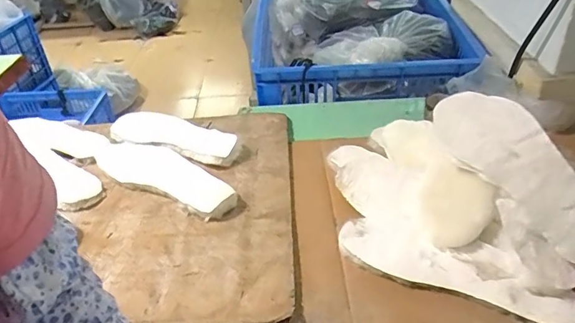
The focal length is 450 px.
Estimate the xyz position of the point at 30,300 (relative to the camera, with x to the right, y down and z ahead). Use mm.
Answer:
(-161, 87, 282)

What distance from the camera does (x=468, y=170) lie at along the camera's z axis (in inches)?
22.27

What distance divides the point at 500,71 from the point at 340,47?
12.68 inches

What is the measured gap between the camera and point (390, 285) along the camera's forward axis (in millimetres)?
533

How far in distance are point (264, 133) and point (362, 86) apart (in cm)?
29.1

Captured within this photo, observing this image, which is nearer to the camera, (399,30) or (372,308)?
(372,308)

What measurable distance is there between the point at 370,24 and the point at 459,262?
2.500ft

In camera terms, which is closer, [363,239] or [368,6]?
[363,239]

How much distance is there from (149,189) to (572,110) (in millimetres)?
714

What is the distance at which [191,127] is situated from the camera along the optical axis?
2.638ft

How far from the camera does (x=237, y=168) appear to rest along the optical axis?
71.7cm

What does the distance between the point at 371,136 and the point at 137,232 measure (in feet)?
1.303

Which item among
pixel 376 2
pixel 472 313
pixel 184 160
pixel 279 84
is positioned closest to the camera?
pixel 472 313

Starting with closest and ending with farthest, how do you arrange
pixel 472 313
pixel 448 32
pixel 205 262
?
pixel 472 313 < pixel 205 262 < pixel 448 32

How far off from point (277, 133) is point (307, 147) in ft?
0.221

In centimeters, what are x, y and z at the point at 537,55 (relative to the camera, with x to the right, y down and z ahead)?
(44.9, -19.1, 81.1)

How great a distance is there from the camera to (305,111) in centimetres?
93.2

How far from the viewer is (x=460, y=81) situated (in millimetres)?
842

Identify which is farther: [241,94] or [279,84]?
[241,94]

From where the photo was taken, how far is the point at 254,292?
0.528m

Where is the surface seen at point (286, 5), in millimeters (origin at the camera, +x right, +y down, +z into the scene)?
(-3, -433, 1251)

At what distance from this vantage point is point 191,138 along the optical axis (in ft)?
2.561

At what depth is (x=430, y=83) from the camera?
0.925 m
